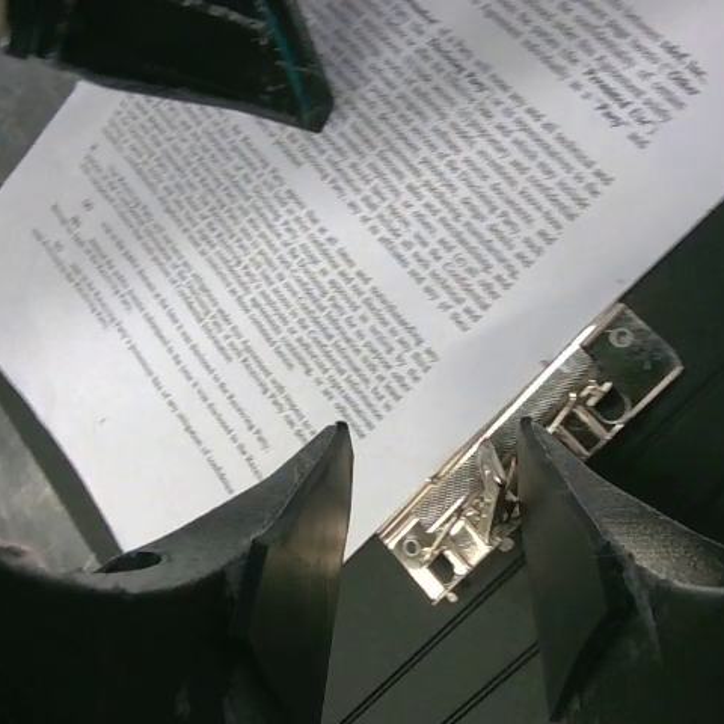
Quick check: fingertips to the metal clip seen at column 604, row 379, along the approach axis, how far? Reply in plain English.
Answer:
Projected onto the approach axis, the distance from the fingertips to the metal clip seen at column 604, row 379 comes to 1 inch.
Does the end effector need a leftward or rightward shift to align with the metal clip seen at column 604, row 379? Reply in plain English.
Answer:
Relative to the gripper, the metal clip seen at column 604, row 379 is on the right.
